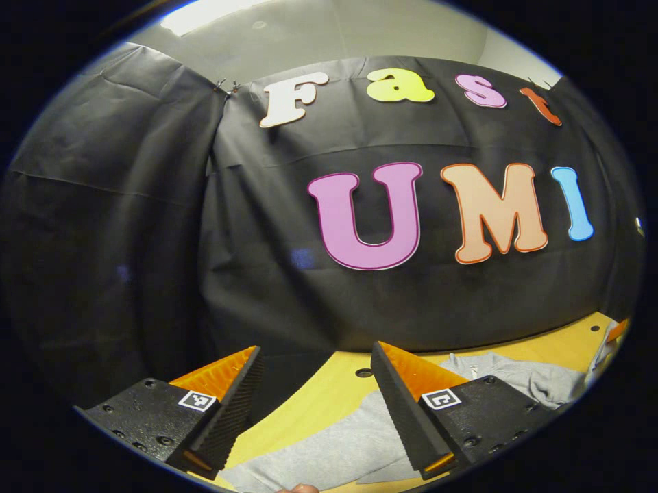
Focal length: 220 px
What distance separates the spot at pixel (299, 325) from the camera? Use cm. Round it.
66 cm
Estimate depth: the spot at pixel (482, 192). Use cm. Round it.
48 cm
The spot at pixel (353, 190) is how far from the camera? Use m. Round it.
0.59 m
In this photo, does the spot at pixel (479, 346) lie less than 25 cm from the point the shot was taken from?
No
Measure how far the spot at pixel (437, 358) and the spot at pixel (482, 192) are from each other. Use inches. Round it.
22 in
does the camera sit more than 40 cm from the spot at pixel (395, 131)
Yes
